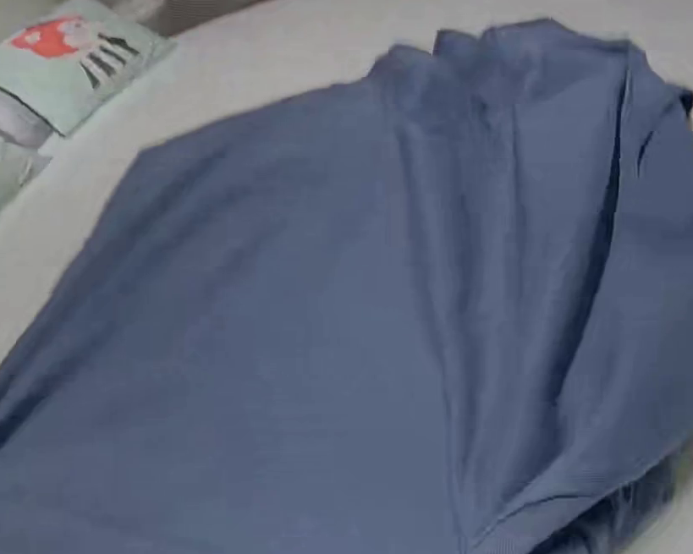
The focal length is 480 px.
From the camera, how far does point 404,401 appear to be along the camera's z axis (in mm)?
198

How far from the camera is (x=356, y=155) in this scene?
338mm

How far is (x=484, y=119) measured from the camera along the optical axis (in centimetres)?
30.9

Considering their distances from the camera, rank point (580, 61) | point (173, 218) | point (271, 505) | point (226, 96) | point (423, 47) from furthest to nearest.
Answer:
point (226, 96), point (423, 47), point (173, 218), point (580, 61), point (271, 505)

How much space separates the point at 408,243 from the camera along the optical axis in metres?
0.253

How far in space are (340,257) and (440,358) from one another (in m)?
0.095

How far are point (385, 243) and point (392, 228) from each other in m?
0.010

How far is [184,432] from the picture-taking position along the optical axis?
0.242 metres

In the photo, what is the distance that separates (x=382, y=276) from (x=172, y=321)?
14.2 centimetres

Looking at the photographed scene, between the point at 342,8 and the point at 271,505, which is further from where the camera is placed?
the point at 342,8

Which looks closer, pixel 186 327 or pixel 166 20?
pixel 186 327

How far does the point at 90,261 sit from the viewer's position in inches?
16.15

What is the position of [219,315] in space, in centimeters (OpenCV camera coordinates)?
(-7.6, 2.0, 28.5)

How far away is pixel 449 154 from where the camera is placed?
11.44 inches

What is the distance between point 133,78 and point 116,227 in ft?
2.956

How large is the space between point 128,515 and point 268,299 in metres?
0.141

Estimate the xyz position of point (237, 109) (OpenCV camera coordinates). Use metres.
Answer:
(-0.139, -0.201, 0.567)

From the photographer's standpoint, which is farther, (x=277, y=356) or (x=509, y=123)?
(x=509, y=123)

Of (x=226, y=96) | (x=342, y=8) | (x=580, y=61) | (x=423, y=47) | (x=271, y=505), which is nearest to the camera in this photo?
(x=271, y=505)

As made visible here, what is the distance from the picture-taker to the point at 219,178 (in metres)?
0.401

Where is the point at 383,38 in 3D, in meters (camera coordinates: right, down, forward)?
(0.030, -0.314, 0.598)

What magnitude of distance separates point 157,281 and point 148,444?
0.406 feet

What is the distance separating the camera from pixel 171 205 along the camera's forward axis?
406 millimetres
